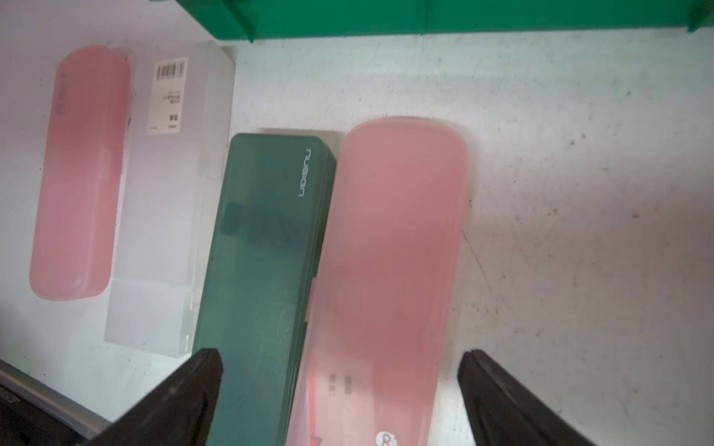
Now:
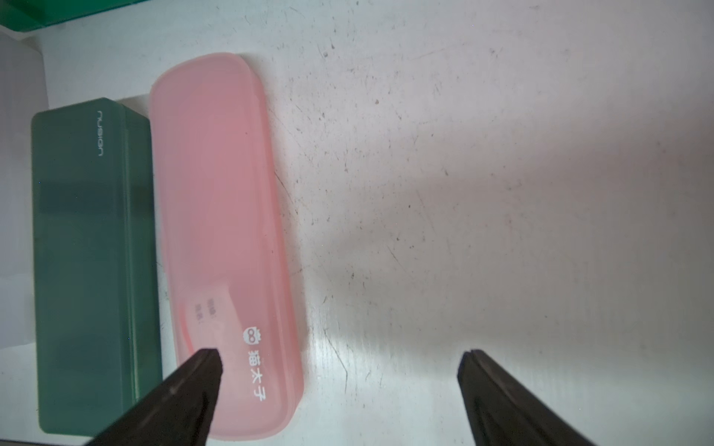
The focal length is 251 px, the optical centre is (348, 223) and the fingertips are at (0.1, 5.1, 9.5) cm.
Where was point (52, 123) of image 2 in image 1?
[255, 147]
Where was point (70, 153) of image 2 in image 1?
[266, 182]
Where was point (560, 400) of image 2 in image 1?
out of view
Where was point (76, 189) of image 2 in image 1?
[264, 220]
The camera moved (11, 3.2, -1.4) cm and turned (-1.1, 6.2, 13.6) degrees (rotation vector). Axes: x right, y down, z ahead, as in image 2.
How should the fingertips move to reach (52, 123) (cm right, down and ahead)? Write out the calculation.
Match in image 1: (255, 147)
Lens distortion: small
Without the rotation = (255, 147) rotated by (1.1, -6.2, -13.6) degrees = (205, 166)
Disparity in x = 205 - 52 = 153 px
Pixels from centre = 205 - 348 = -143 px
Depth = (focal length · move right - pixels from centre · move ahead) / disparity = (251 · 11 - (-143) · (-1.4)) / 153 = (2761 - 200.2) / 153 = 2560.8 / 153 = 16.7 cm
Right of the camera ≈ -19.8 cm
Down from the camera ≈ -6.2 cm
From the fingertips = (right, down, depth) - fingertips = (-19.8, -6.2, 16.7) - (0.1, 5.1, 9.5) = (-19.9, -11.3, 7.2) cm
Between the fingers? no
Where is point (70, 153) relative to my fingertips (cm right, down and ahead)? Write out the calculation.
Match in image 1: (266, 182)
Lens distortion: small
Without the rotation = (266, 182) rotated by (1.1, -6.2, -13.6) degrees = (226, 200)
Disparity in x = 226 - 70 = 156 px
Pixels from centre = 226 - 348 = -122 px
Depth = (focal length · move right - pixels from centre · move ahead) / disparity = (251 · 11 - (-122) · (-1.4)) / 156 = (2761 - 170.8) / 156 = 2590.2 / 156 = 16.6 cm
Right of the camera ≈ -18.5 cm
Down from the camera ≈ -4.3 cm
From the fingertips = (right, down, depth) - fingertips = (-18.5, -4.3, 16.6) - (0.1, 5.1, 9.5) = (-18.6, -9.4, 7.1) cm
Between the fingers? no
